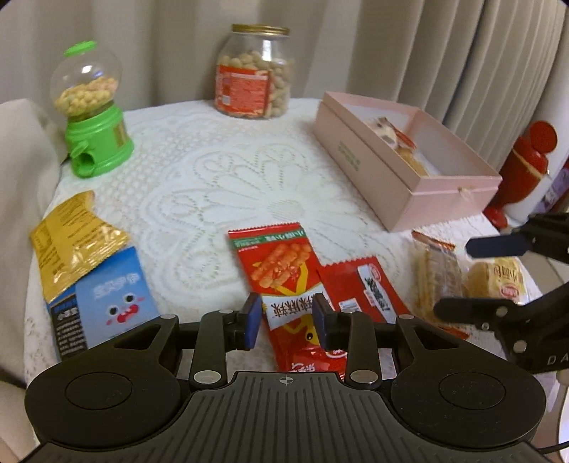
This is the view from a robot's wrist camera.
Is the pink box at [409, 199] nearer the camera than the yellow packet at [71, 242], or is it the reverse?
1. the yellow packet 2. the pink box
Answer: 1
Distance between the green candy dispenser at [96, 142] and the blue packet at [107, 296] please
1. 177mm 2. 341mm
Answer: 1
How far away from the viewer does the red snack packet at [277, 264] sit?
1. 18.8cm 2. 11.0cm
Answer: 1
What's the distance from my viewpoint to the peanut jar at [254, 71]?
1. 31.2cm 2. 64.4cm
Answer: 1
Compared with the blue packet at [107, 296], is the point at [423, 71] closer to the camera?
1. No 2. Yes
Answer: 1
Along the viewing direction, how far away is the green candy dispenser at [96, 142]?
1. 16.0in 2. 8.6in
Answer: 2
